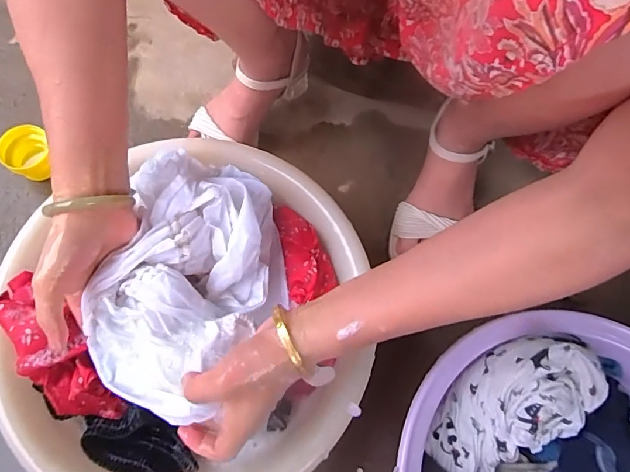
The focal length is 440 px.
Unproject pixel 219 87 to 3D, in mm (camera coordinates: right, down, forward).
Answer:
(-136, -210, 606)

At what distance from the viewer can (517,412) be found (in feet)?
1.301

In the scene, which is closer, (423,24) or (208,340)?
(423,24)

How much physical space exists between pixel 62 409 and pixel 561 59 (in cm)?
40.8

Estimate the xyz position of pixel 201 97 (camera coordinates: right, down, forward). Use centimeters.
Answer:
(-15.9, -19.4, 59.9)

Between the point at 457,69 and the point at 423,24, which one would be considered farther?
the point at 423,24

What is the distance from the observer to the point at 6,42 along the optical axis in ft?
1.935

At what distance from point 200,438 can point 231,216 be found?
0.182 m

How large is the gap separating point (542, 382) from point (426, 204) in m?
0.215

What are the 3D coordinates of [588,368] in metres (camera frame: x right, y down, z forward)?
(0.234, 0.115, 0.395)

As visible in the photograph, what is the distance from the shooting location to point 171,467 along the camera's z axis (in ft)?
1.146

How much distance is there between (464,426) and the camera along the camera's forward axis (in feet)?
1.363

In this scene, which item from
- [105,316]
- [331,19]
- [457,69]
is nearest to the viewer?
[457,69]

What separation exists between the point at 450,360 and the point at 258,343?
0.193 meters

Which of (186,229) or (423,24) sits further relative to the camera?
(186,229)

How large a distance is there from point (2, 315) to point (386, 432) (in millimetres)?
388

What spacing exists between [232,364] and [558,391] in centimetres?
28.1

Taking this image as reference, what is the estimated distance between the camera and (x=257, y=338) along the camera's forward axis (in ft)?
0.982

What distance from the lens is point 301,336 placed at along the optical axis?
294 mm

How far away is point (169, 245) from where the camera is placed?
34.4 centimetres

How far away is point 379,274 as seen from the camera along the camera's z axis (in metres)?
0.300

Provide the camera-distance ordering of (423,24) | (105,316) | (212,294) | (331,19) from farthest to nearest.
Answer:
(331,19) → (212,294) → (105,316) → (423,24)

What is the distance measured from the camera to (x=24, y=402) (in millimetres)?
350
